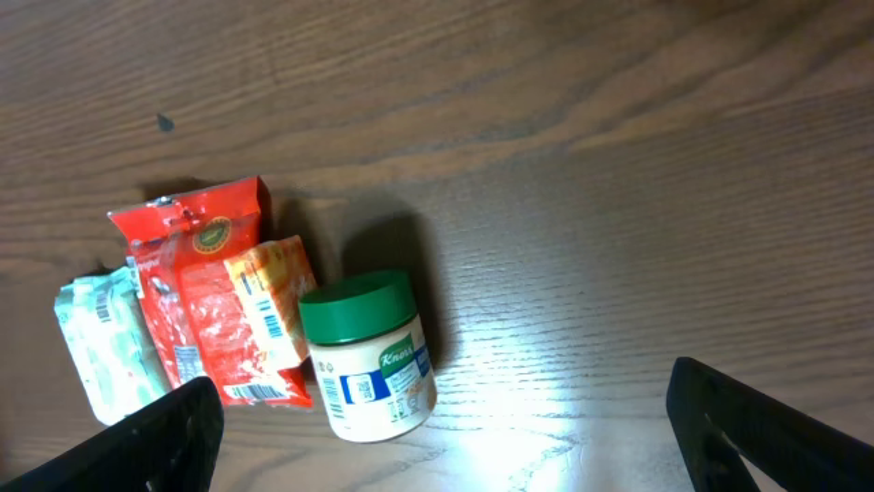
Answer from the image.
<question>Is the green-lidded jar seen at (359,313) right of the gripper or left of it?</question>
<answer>Left</answer>
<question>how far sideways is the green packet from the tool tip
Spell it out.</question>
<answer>Left twenty-six centimetres</answer>
